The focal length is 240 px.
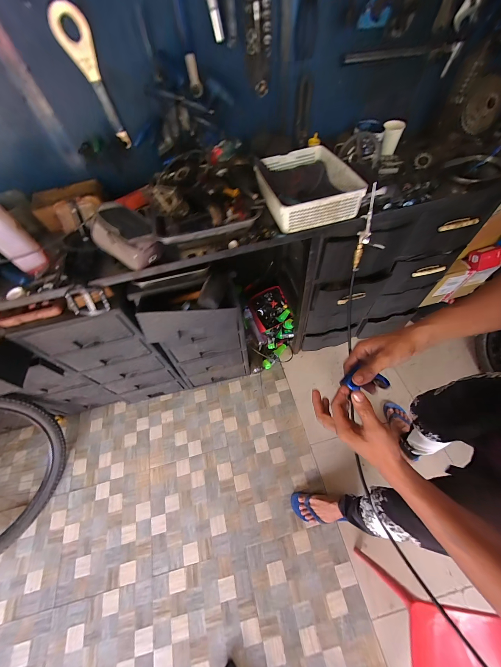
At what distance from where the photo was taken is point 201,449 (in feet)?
3.946

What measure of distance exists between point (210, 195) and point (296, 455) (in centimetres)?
115.4

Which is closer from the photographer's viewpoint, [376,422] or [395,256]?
[376,422]

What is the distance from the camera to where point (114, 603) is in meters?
0.934

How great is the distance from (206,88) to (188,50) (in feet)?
0.266

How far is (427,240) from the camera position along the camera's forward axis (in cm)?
87.8

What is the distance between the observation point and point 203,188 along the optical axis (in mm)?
655

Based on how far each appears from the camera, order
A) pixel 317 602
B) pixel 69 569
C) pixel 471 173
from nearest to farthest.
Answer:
1. pixel 471 173
2. pixel 317 602
3. pixel 69 569

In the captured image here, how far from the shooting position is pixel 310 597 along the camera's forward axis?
903mm

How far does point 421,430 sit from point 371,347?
0.664 metres

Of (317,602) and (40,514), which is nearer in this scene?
(317,602)

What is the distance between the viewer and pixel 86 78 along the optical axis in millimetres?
628

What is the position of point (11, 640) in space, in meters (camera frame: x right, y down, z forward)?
(-0.911, 1.169, 0.901)

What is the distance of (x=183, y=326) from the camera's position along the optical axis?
0.775 meters

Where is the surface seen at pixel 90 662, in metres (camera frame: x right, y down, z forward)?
(-0.584, 1.197, 0.862)

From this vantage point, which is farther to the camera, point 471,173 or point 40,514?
point 40,514

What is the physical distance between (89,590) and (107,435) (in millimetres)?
600

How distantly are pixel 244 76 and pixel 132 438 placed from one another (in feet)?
5.119

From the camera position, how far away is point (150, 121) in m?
0.697

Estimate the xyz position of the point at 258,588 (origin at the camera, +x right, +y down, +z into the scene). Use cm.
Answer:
(3.2, 99.7, 92.6)

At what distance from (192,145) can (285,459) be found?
135.6 cm

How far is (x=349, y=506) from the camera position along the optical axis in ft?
2.916

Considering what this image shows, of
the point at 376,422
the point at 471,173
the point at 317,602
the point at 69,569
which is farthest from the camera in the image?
the point at 69,569
